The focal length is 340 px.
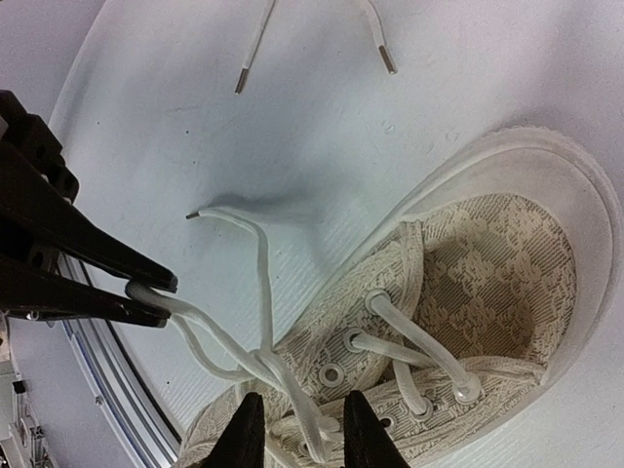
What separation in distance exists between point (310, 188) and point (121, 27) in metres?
0.355

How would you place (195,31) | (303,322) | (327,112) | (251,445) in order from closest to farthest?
(251,445)
(303,322)
(327,112)
(195,31)

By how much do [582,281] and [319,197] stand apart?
5.20 inches

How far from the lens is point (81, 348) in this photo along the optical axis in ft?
1.000

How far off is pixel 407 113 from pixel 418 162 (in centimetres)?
2.6

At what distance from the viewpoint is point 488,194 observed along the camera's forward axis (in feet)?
0.306

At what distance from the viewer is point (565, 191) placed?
3.14 inches

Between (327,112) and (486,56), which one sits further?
(327,112)

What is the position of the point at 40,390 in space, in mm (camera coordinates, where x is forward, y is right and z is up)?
(439, -487, -286)

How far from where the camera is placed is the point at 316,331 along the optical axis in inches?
4.68

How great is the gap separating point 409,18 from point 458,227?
0.422 ft

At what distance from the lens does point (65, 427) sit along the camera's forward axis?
1.239ft

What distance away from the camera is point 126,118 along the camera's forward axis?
11.27 inches

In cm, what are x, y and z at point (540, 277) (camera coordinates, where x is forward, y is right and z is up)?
(8.9, 7.5, -1.3)

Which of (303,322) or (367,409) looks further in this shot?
(303,322)

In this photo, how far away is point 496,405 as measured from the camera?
0.302 ft

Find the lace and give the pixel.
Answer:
[210, 336]

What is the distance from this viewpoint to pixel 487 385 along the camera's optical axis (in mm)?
94
